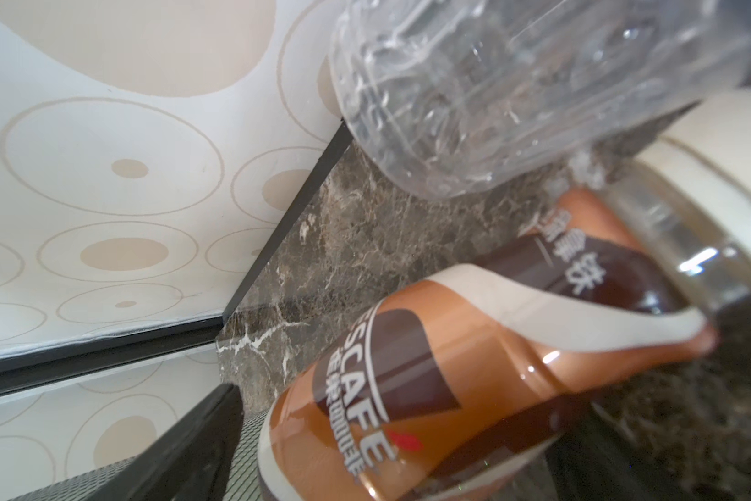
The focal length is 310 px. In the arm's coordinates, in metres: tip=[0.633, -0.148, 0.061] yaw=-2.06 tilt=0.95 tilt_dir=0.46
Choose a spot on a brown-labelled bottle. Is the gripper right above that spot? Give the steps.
Brown-labelled bottle: at (476, 362)
Spot straight below the gripper: (389, 404)
Error right in the image: about 0.032 m
Error up in the image: about 0.021 m
Image right, in the arm's axes = (cos(yaw), sin(yaw)) = (cos(-2.06), sin(-2.06)) = (-0.470, -0.883)
Image up, in the arm's axes = (-sin(yaw), cos(yaw)) = (0.883, -0.470)
Move = error right * image right + error up * image up = 0.032 * (-0.470, -0.883) + 0.021 * (0.883, -0.470) = (0.004, -0.038) m
Goal = tip + move = (0.633, -0.148) + (0.004, -0.038) = (0.637, -0.186) m
Length of the move = sqrt(0.004^2 + (-0.038)^2) = 0.038 m
Lined up (within 0.02 m)? 0.038 >= 0.02, so no
